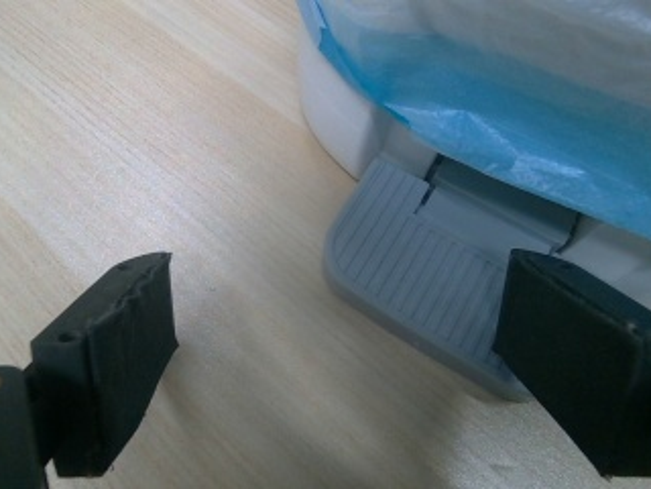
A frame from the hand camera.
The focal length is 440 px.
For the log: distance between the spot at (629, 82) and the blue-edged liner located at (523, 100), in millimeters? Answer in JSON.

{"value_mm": 18}

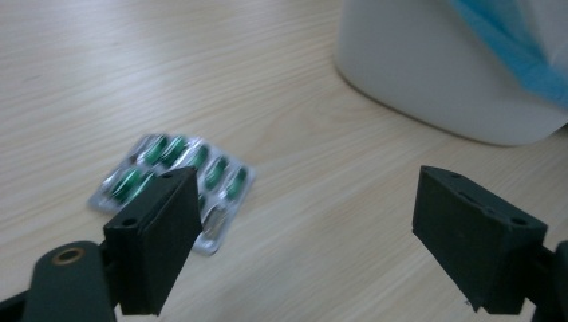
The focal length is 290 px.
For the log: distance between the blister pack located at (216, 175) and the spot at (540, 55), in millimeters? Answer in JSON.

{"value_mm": 195}

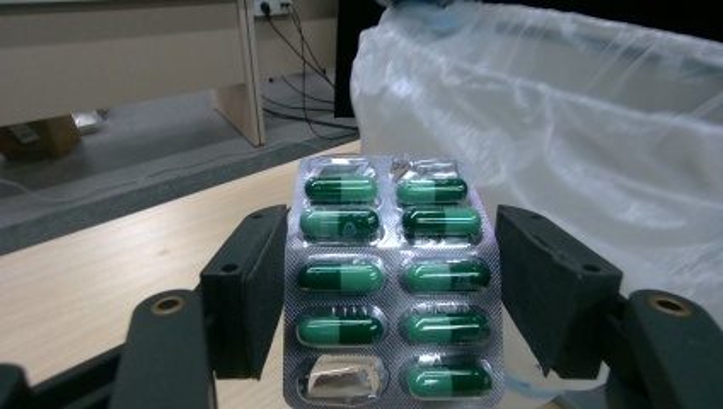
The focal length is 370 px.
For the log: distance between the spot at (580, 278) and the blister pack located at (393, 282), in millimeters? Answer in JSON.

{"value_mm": 39}

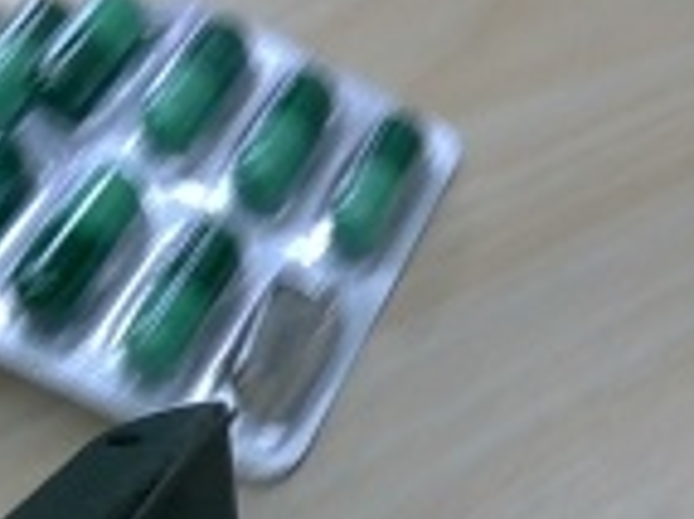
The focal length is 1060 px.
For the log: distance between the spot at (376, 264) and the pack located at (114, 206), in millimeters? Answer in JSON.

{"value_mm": 32}

